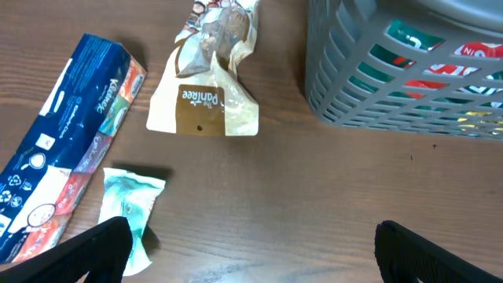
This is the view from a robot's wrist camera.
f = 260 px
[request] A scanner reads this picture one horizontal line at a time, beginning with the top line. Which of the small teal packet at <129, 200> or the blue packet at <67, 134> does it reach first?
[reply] the blue packet
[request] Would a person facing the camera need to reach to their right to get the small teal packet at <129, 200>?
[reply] yes
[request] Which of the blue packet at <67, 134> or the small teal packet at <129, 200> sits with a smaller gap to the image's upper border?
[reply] the blue packet
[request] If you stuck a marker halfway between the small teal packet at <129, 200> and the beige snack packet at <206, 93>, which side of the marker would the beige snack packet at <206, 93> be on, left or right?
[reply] right
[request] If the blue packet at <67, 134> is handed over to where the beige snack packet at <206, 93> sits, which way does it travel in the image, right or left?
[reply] right
